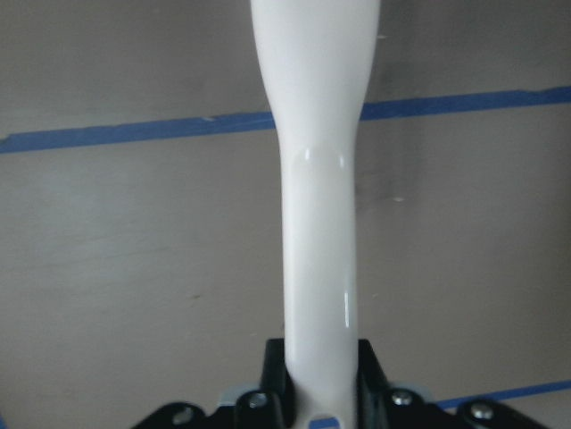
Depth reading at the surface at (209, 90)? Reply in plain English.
The surface at (209, 90) sits 8.7in from the camera.
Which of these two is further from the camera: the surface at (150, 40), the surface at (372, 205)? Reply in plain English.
Between the surface at (150, 40) and the surface at (372, 205), the object deeper in the scene is the surface at (372, 205).
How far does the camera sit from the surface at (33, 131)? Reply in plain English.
The range from the camera to the surface at (33, 131) is 8.6in.
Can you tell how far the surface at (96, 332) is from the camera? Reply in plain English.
By my estimate, the surface at (96, 332) is 10.6in from the camera.
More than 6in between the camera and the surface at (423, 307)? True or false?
true
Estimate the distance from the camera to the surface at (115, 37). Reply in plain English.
In camera coordinates, the surface at (115, 37) has a depth of 8.1in.
